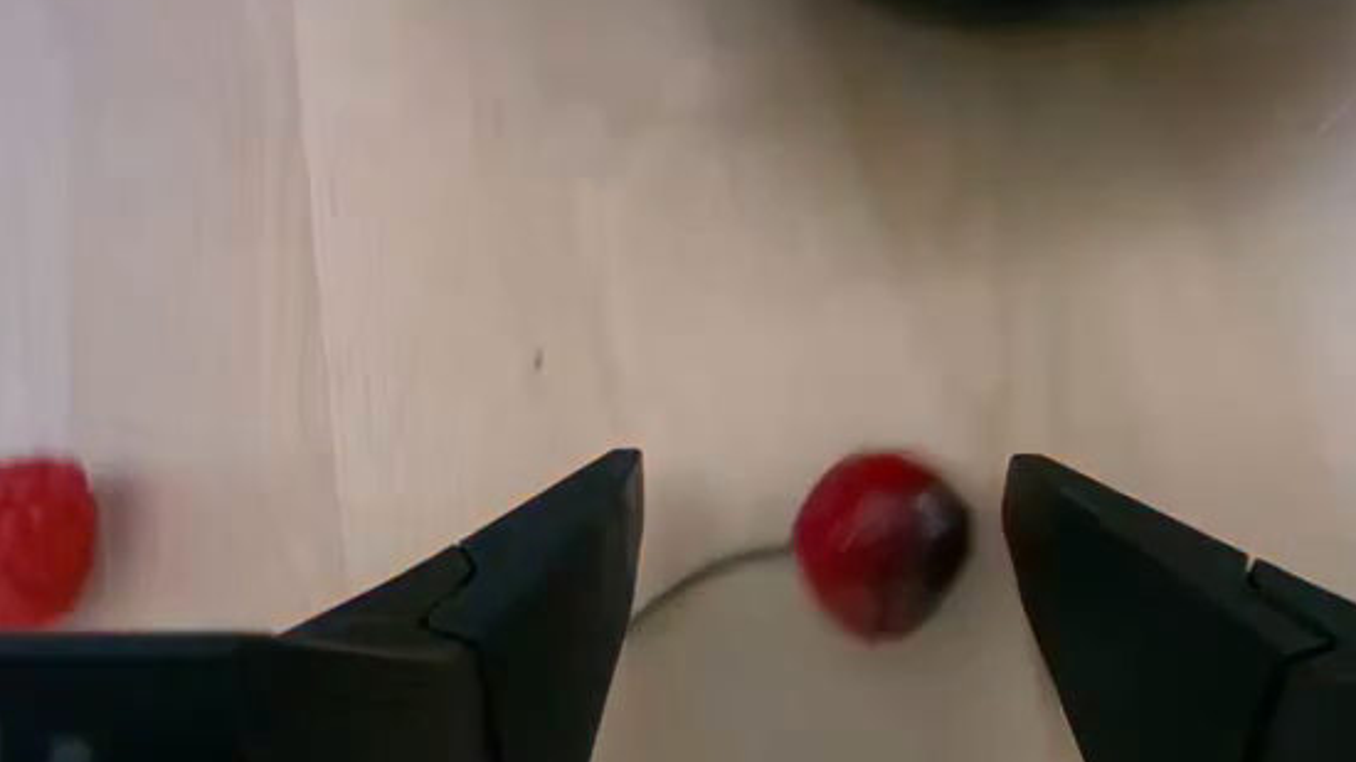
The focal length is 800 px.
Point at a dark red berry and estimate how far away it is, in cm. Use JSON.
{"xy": [876, 546], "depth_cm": 11.2}
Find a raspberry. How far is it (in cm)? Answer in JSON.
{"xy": [16, 536], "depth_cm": 12.3}
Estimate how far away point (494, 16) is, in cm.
16.7
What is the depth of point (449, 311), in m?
0.147
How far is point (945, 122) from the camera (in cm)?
14.8
